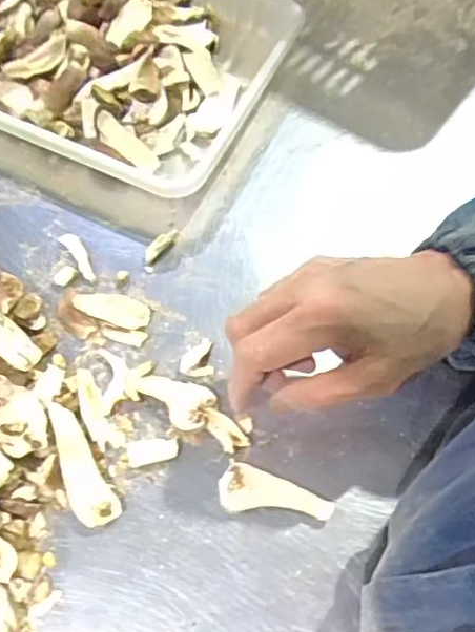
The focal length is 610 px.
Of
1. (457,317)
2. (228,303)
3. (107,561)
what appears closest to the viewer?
(457,317)

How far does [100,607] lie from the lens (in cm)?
32.6

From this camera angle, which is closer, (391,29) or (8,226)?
(8,226)

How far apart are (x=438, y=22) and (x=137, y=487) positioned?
436mm

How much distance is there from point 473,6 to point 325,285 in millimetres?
363

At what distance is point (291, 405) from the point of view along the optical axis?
12.66 inches

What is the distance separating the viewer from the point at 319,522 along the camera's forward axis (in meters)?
0.353

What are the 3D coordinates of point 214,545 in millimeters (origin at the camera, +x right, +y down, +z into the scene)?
(-13, 135, 347)

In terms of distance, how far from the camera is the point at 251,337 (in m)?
0.308

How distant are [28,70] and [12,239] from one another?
126 millimetres

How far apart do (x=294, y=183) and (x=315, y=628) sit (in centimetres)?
31.1

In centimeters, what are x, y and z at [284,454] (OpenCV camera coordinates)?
(2.9, 8.5, 37.3)

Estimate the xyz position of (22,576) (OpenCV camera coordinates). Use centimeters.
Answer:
(-12.1, 14.7, 32.5)

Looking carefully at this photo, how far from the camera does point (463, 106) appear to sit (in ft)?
1.645

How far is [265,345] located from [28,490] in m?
0.168

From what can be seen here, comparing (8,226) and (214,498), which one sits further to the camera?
(8,226)

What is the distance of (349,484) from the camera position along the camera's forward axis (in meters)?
0.367

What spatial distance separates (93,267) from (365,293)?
0.209 meters

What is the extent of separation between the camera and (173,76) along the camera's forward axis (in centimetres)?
47.5

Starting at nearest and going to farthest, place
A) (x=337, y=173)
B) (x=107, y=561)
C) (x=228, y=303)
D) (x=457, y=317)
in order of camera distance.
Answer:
(x=457, y=317), (x=107, y=561), (x=228, y=303), (x=337, y=173)

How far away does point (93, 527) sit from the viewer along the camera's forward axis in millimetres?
340

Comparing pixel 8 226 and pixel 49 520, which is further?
pixel 8 226

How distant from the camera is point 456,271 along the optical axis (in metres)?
0.312
